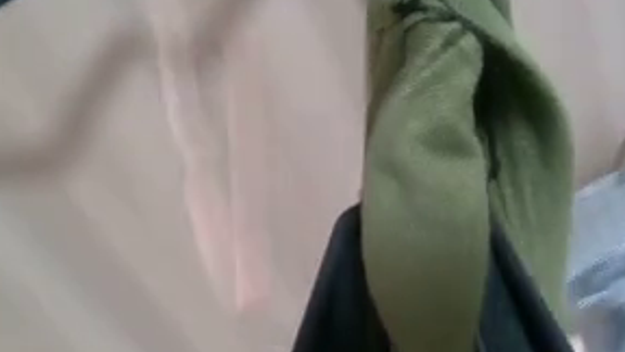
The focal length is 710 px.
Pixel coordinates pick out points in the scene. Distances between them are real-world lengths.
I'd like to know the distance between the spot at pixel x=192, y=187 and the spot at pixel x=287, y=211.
15.2 cm.
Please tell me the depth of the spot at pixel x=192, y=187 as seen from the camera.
79.4 cm.
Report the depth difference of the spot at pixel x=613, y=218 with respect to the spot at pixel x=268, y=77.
23.6 cm.
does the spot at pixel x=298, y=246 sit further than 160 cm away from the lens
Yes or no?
No.
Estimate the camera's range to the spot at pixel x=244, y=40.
81.5 cm.
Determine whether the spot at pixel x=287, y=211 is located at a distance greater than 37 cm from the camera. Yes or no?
Yes.
